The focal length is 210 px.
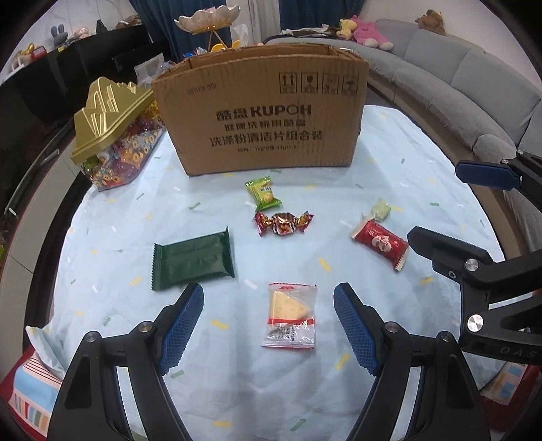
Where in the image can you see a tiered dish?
(208, 17)

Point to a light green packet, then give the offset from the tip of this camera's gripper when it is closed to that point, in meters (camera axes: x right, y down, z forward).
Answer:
(263, 192), offset (-0.005, -0.077, 0.098)

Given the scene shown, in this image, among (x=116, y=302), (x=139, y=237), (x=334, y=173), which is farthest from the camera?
(x=334, y=173)

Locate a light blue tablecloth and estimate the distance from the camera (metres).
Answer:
(389,163), 0.264 metres

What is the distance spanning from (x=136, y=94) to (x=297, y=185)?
1.176 ft

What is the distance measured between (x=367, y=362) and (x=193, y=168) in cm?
28.0

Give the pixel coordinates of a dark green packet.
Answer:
(192,257)

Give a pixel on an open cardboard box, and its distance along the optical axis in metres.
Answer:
(261, 112), 0.197 metres

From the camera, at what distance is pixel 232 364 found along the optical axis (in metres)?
0.15

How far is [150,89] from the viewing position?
0.31 metres

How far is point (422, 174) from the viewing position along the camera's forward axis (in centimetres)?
24.7

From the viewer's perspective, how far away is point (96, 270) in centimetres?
20.5

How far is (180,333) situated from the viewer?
8.0 centimetres

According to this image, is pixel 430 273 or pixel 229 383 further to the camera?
pixel 430 273

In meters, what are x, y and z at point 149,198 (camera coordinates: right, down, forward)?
(-0.173, -0.046, 0.265)

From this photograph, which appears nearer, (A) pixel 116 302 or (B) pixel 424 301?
(B) pixel 424 301

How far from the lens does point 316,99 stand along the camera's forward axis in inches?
7.14

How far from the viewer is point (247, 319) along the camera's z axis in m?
0.17

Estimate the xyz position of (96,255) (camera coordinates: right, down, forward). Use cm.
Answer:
(-24.3, 3.5, 21.9)

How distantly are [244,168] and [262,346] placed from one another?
214 mm

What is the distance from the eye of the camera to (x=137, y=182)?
0.29 m

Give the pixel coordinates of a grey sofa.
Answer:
(457, 74)

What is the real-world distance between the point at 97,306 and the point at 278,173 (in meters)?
0.29
